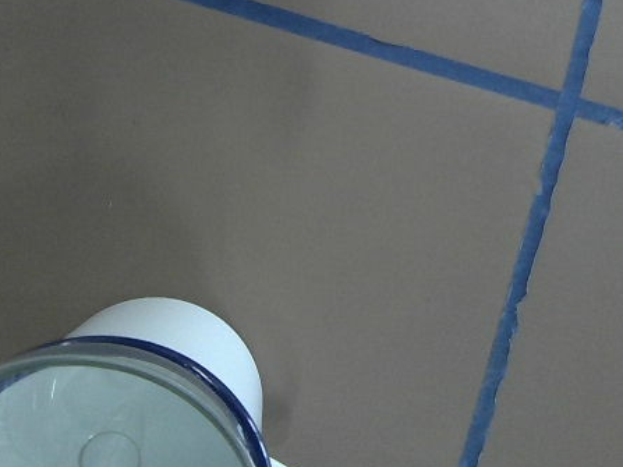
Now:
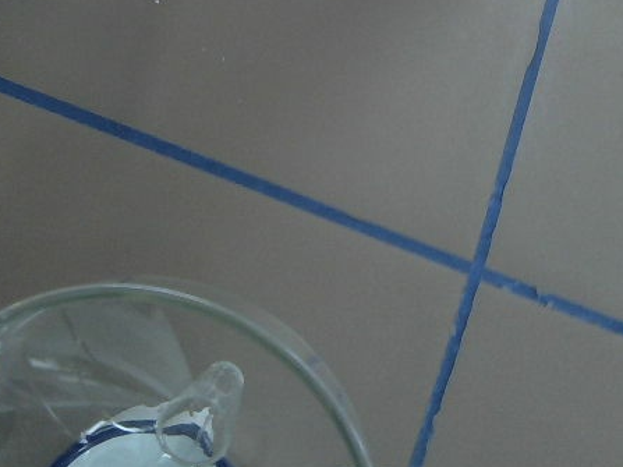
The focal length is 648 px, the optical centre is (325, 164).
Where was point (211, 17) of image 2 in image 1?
out of view
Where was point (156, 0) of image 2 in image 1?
out of view
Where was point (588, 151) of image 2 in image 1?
out of view
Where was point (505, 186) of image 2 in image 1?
out of view
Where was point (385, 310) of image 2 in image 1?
[440, 167]
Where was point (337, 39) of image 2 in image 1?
out of view
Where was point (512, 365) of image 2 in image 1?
out of view
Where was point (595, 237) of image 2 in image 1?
out of view
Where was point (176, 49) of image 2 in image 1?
out of view
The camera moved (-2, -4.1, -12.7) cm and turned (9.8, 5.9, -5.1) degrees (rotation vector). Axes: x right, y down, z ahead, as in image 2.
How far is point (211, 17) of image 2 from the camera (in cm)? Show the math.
Same point in image 1: out of view, so can't triangulate
Estimated depth ~ 45.9 cm
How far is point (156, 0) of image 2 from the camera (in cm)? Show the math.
Same point in image 1: out of view, so can't triangulate
Estimated depth ~ 45.4 cm
